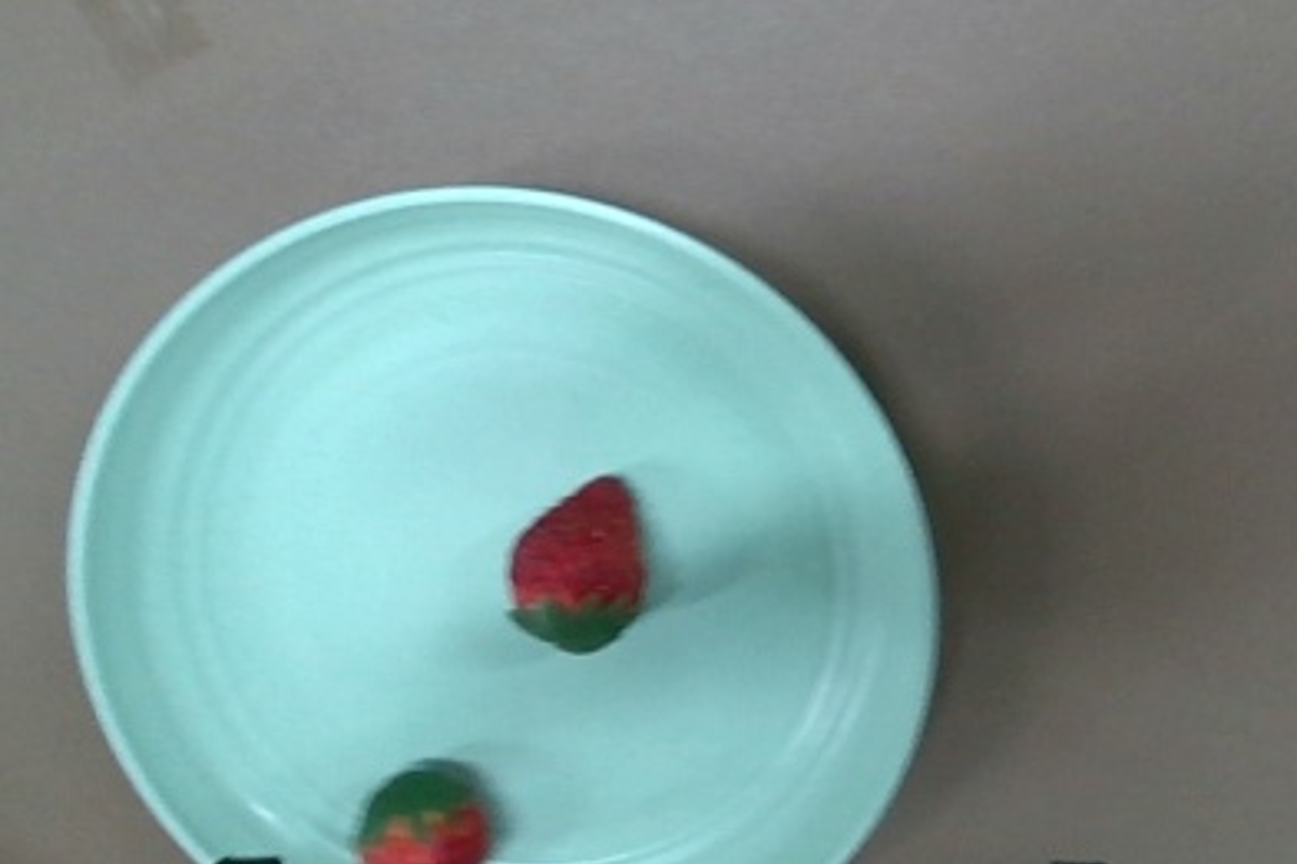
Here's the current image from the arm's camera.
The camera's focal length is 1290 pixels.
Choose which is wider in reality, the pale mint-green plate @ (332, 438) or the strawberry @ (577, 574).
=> the pale mint-green plate
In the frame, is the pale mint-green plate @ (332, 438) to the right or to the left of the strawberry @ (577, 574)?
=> left
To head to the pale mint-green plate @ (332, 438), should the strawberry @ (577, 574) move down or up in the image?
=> up
